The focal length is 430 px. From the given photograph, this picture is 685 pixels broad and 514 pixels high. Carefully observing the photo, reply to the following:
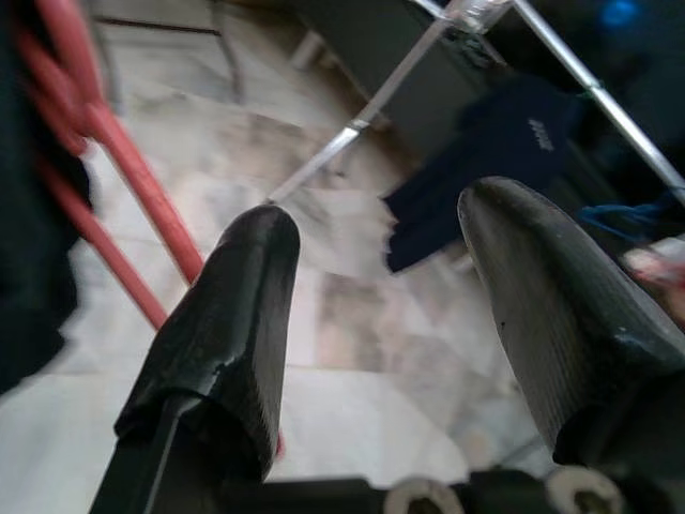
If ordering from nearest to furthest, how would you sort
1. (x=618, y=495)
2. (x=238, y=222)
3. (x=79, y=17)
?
1. (x=618, y=495)
2. (x=238, y=222)
3. (x=79, y=17)

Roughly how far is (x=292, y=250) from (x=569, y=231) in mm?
52

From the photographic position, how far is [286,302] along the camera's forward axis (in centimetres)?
8.4

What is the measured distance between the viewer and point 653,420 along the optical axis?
0.061 meters

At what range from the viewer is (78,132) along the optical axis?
169mm

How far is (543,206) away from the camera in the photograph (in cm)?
7.9

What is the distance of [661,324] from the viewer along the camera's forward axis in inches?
2.49

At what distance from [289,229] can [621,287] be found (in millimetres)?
60

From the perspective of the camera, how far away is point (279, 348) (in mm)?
75

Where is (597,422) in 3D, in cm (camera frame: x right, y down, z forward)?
(4.0, 2.7, 6.7)

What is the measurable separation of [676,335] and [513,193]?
36mm

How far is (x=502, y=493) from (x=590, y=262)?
0.113 feet

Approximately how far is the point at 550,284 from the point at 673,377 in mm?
20

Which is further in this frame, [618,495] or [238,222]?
[238,222]

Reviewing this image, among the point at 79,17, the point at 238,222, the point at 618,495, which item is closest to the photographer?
the point at 618,495

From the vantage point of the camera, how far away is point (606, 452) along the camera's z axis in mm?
66

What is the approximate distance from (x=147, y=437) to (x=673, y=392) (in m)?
0.075

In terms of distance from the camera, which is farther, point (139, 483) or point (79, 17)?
point (79, 17)

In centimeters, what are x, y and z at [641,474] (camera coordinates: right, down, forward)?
(4.0, 3.0, 5.8)

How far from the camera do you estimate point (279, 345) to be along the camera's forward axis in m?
0.075

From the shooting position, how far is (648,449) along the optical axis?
6.0 cm

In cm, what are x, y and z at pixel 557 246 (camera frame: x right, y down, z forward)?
(3.4, 0.0, 6.8)
